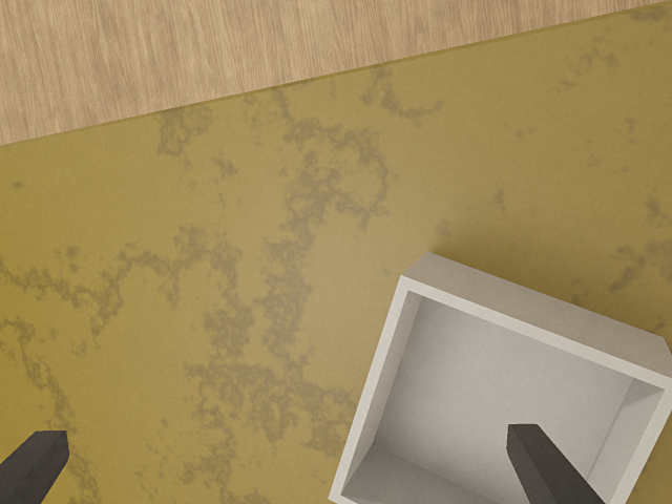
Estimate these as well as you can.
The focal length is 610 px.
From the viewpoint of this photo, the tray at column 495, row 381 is 26.8 centimetres away.
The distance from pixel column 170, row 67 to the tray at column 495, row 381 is 121.7 centimetres.
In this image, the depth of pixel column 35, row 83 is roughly 144.9 centimetres.
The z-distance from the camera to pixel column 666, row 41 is 22.5 centimetres.
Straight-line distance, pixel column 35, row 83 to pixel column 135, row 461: 135.3 centimetres.
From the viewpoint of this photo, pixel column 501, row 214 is 25.8 centimetres away.
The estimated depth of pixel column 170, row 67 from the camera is 131.2 centimetres.
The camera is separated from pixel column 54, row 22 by 139.8 centimetres.
